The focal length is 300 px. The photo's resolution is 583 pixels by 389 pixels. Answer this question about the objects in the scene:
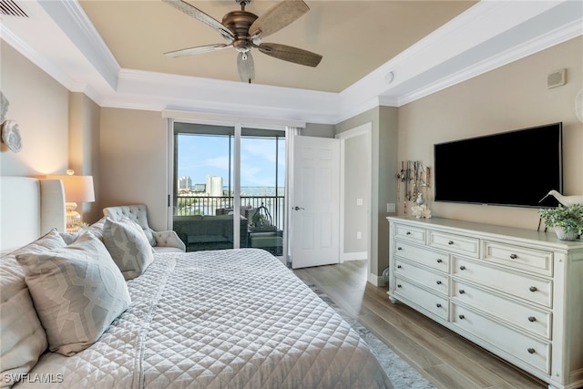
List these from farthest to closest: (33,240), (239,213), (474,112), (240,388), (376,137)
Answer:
(239,213)
(376,137)
(474,112)
(33,240)
(240,388)

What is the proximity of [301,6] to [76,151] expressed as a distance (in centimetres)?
307

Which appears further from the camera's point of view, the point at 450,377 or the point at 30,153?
the point at 30,153

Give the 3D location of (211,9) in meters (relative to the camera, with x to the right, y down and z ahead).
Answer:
(-0.66, -1.52, 2.44)

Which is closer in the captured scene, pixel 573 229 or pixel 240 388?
pixel 240 388

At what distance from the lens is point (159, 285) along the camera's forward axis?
6.21 feet

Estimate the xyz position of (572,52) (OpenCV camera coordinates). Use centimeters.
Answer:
(206, -104, 217)

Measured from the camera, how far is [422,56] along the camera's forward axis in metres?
3.02

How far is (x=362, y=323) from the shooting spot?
2.84 meters

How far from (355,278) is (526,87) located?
9.72 feet

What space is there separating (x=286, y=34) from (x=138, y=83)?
227 cm

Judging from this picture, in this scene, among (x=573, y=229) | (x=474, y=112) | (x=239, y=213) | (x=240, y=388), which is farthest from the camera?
(x=239, y=213)

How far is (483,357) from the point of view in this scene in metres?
2.28

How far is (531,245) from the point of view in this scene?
6.47 feet

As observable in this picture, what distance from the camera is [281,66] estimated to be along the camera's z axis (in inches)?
142

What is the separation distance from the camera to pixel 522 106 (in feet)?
8.21

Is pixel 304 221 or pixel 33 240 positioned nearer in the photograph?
pixel 33 240

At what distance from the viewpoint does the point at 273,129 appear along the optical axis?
4.94 m

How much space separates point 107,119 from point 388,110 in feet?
12.6

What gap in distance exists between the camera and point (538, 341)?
76.1 inches

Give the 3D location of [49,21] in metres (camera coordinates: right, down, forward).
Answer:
(-1.72, -1.23, 2.10)

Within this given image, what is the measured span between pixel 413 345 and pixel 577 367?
998 mm

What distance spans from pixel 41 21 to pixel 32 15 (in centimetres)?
8
